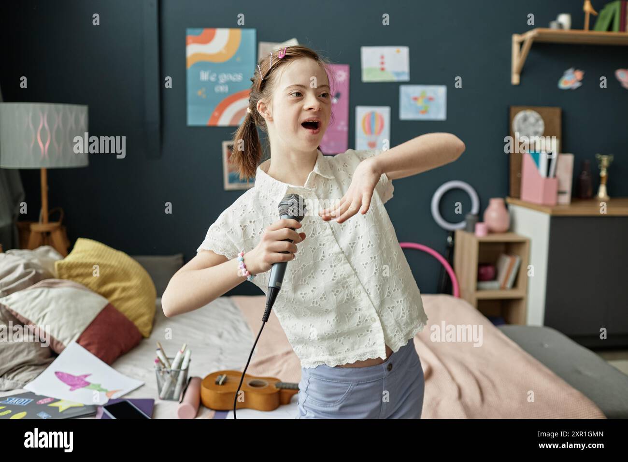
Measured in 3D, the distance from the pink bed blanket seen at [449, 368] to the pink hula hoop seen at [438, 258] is 1.2 metres.
